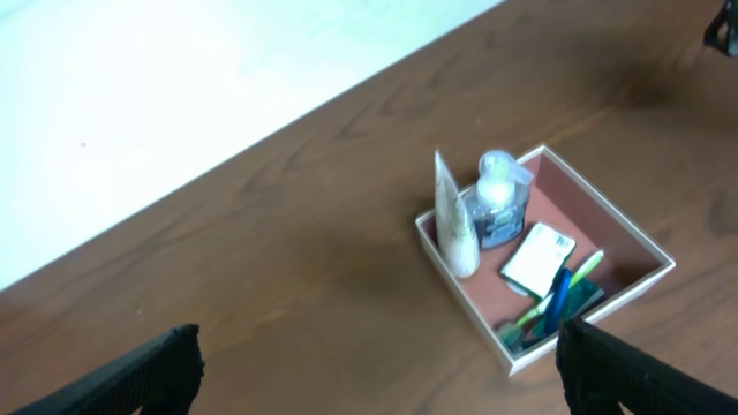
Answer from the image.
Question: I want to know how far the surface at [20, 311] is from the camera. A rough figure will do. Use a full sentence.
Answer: The range from the camera to the surface at [20, 311] is 67 centimetres.

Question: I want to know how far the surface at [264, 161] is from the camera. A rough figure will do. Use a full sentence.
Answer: The range from the camera to the surface at [264, 161] is 70 centimetres.

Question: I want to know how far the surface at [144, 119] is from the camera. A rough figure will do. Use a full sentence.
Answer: The range from the camera to the surface at [144, 119] is 59 centimetres.

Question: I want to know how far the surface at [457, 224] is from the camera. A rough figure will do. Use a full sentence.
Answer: The range from the camera to the surface at [457, 224] is 37 centimetres.

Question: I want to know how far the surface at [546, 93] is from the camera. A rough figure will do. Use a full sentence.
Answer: The range from the camera to the surface at [546, 93] is 62 centimetres.

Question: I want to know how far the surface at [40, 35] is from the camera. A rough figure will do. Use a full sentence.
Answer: The range from the camera to the surface at [40, 35] is 46 centimetres.

